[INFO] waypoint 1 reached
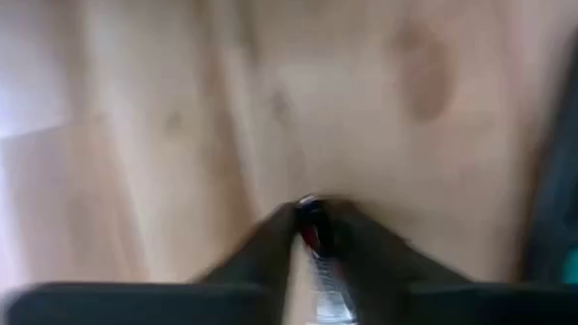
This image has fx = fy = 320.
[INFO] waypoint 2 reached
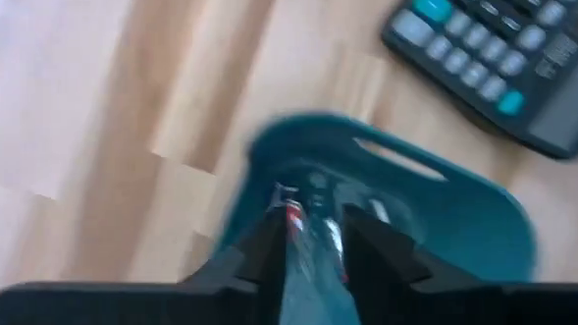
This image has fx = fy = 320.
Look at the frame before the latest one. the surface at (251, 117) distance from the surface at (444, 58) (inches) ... 2
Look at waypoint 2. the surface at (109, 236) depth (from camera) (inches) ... 8
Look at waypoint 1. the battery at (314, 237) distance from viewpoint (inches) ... 4
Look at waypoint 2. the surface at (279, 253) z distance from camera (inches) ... 3
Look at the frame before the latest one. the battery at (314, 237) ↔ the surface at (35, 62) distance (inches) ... 4
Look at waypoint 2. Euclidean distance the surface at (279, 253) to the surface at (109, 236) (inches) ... 7
